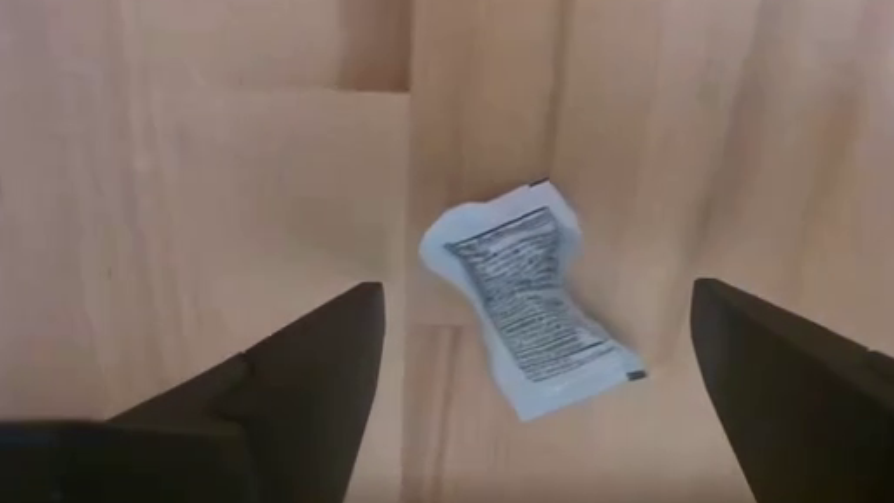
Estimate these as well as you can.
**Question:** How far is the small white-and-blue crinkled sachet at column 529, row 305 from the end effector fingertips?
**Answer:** roughly 1.4 cm

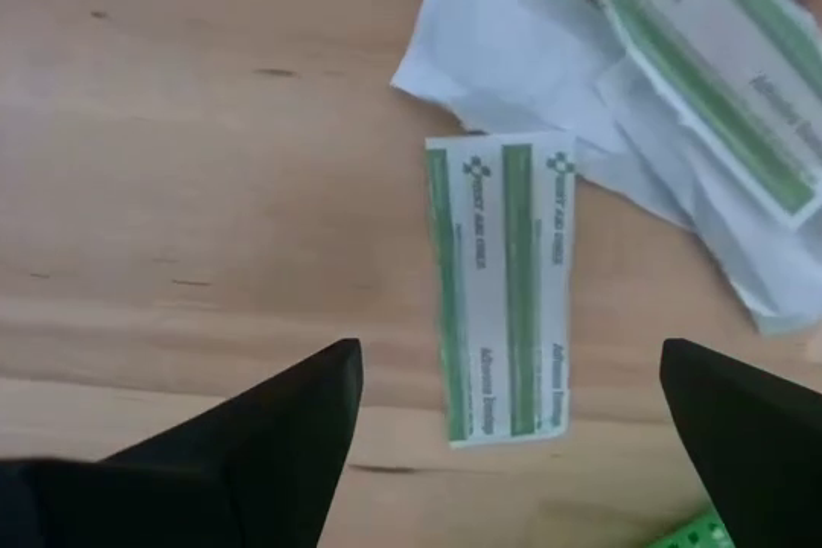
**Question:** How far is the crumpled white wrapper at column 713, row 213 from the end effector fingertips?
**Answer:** roughly 5.9 cm

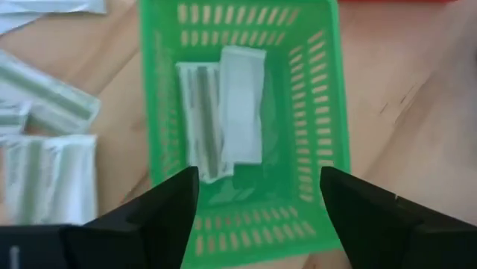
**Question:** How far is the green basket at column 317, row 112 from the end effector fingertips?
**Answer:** roughly 7.6 cm

